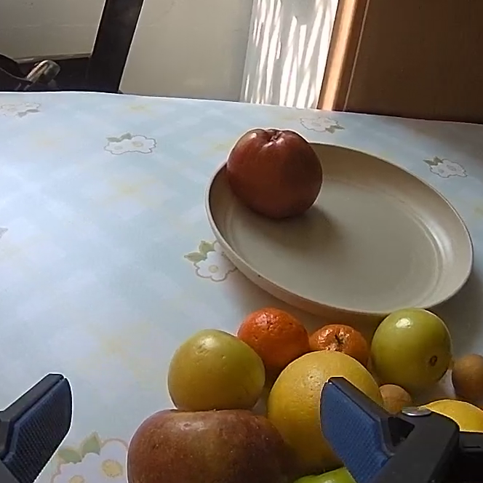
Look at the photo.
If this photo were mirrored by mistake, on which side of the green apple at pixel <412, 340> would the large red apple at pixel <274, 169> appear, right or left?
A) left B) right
B
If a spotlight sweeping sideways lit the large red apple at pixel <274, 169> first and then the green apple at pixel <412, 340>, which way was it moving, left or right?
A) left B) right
B
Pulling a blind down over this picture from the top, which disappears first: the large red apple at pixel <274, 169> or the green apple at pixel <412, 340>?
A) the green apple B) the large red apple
B
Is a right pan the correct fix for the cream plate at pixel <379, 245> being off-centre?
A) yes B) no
A
